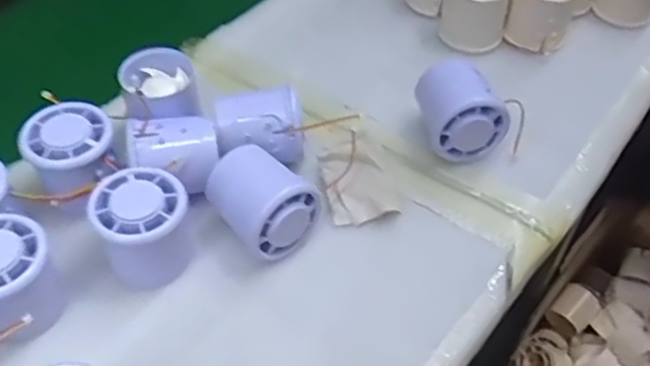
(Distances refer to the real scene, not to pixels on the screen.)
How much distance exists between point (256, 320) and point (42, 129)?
0.599 ft

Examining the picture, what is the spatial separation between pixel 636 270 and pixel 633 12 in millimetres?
515

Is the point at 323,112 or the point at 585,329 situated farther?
the point at 585,329

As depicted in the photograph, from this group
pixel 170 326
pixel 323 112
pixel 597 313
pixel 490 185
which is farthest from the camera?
pixel 597 313

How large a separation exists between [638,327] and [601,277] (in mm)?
134

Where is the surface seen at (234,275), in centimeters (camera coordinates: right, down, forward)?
(-5.9, 6.0, 44.2)

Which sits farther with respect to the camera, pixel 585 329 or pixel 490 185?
pixel 585 329

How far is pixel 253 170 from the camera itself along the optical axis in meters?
0.43

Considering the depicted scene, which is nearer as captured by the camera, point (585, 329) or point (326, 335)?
point (326, 335)

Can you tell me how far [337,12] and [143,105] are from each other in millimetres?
225

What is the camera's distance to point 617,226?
2.981 feet

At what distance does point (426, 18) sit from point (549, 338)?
52.3 centimetres

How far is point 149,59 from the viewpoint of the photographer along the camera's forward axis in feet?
1.59

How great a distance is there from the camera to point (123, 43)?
70.84 inches

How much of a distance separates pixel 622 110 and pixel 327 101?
0.24m

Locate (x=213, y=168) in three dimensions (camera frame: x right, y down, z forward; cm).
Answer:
(-7.2, -0.9, 44.2)

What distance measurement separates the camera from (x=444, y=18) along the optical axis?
0.62 m

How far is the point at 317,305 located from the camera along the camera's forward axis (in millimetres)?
438

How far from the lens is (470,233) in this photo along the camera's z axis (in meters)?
0.46

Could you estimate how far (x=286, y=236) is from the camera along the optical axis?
42.8cm

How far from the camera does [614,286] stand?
100.0 cm

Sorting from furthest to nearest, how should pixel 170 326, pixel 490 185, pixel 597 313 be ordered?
pixel 597 313
pixel 490 185
pixel 170 326

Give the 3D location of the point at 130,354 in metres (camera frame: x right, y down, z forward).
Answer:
(-0.119, 0.105, 0.418)
